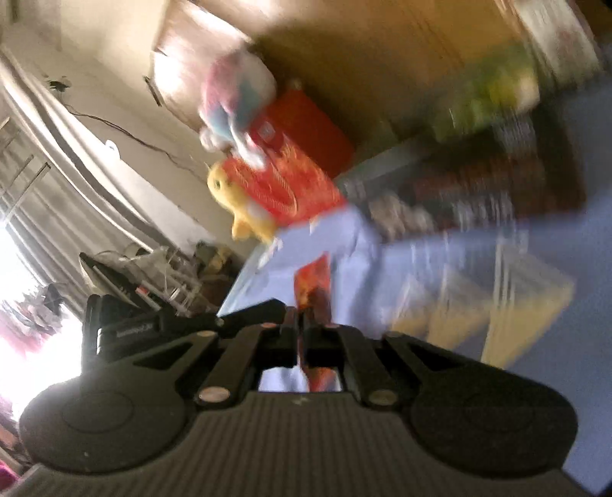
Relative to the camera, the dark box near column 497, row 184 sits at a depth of 5.6 inches.
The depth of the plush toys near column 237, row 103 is 14.8 inches.
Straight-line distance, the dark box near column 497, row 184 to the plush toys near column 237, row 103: 14.1 inches.
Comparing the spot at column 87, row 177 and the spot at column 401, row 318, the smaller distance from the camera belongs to the spot at column 401, row 318.
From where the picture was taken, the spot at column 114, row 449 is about 1.4 inches away.
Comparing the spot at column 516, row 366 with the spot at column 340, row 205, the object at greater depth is the spot at column 340, row 205.
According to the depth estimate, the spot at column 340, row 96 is 17.0 inches from the camera.
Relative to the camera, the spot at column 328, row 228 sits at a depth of 16.7 inches.
